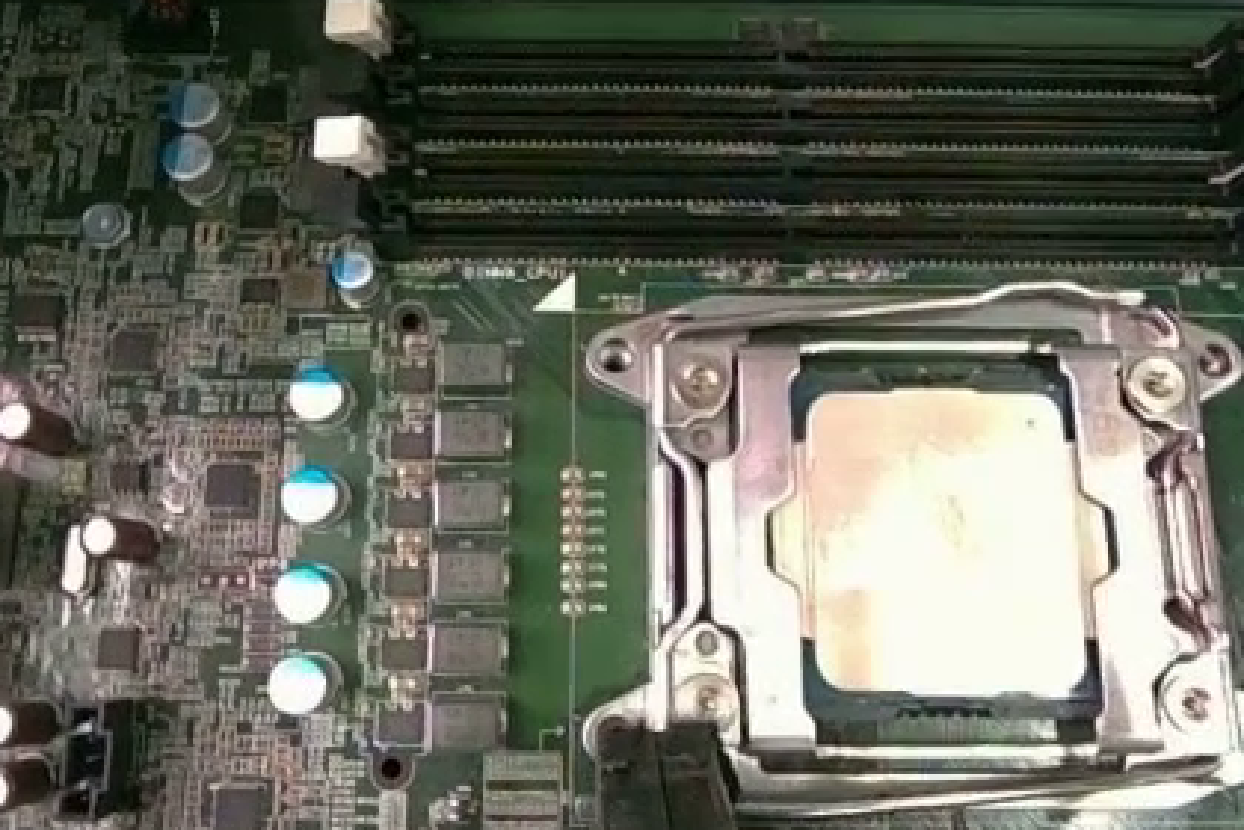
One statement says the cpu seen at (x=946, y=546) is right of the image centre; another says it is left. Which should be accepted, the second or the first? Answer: the first
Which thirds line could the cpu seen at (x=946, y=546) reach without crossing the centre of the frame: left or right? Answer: right
